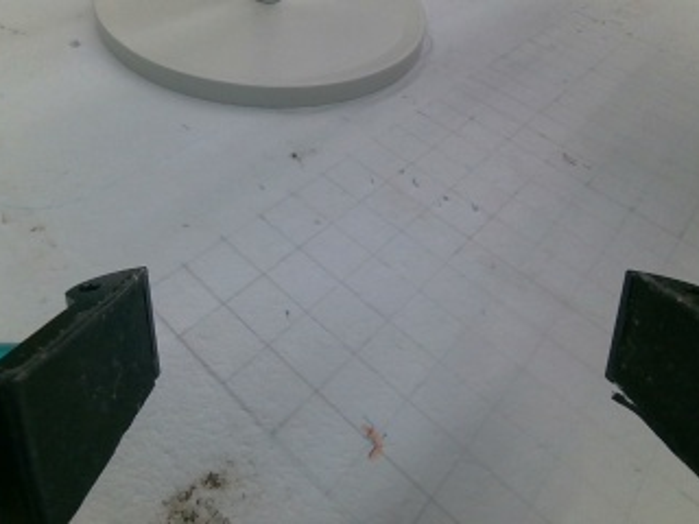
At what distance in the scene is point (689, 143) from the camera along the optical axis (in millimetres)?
282

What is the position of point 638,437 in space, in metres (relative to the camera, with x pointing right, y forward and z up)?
(0.099, 0.164, -0.060)

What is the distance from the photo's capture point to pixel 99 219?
0.624 ft

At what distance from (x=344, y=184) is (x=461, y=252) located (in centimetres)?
6.2

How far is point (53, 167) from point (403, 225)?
157 mm

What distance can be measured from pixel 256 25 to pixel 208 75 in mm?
61

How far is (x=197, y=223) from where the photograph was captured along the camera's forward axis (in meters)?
0.20

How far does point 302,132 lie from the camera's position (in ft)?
0.79

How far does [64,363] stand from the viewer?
0.06 m

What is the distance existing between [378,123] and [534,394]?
0.512ft

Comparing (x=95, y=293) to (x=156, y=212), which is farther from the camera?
(x=156, y=212)

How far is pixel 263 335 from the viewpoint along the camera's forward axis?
0.17m

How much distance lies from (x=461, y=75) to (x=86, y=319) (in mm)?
280

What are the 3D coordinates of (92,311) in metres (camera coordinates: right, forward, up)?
(-0.040, 0.073, -0.008)

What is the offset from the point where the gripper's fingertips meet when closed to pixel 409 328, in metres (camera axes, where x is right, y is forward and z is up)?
(0.016, 0.064, -0.018)

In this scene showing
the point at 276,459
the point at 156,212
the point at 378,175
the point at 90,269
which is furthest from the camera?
the point at 378,175

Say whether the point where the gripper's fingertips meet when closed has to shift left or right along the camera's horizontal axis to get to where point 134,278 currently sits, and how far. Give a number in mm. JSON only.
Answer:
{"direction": "left", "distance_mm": 46}

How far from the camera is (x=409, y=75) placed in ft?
0.94

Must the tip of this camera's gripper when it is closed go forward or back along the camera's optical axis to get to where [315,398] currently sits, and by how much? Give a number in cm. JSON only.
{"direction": "forward", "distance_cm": 4.3}

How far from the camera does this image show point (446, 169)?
23.8cm

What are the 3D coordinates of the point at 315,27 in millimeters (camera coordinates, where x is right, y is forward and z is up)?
(-21, 288, 144)

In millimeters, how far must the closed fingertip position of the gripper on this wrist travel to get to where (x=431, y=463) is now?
69

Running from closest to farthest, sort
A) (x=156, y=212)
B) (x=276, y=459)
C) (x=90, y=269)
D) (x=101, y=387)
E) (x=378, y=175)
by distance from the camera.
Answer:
1. (x=101, y=387)
2. (x=276, y=459)
3. (x=90, y=269)
4. (x=156, y=212)
5. (x=378, y=175)

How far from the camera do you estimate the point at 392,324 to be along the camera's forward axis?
0.585ft

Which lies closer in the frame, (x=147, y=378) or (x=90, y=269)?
(x=147, y=378)

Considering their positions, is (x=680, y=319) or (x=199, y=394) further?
(x=199, y=394)

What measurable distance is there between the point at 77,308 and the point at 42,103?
20.8cm
